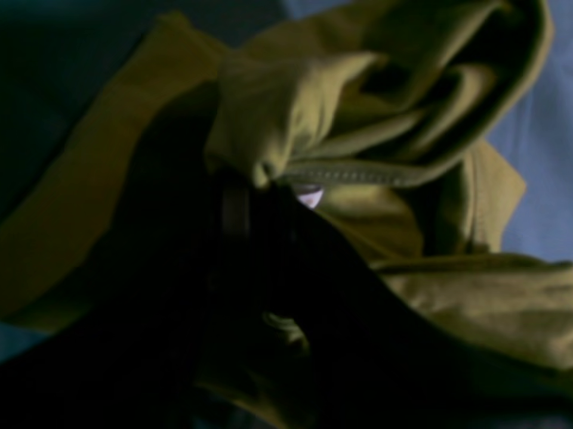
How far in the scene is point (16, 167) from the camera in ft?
0.401

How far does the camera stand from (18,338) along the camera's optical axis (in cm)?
12.2

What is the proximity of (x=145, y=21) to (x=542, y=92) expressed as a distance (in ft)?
0.793

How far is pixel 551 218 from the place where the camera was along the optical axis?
237 millimetres

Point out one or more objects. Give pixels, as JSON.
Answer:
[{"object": "t-shirt", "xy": [410, 130]}]

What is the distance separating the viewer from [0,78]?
0.118 m

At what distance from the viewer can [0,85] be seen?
4.67 inches

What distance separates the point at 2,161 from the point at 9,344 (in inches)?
2.93

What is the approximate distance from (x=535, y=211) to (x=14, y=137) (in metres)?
0.297

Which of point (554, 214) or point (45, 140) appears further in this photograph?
point (554, 214)

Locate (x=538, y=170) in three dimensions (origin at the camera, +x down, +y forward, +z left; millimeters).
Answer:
(-29, 229, -164)

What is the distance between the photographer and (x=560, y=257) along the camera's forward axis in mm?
244

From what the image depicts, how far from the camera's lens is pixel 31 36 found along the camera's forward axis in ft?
0.398

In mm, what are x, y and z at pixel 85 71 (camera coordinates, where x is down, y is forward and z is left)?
(-60, 129, 84)

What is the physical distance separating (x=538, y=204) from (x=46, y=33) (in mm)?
293

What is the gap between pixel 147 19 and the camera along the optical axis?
137 mm
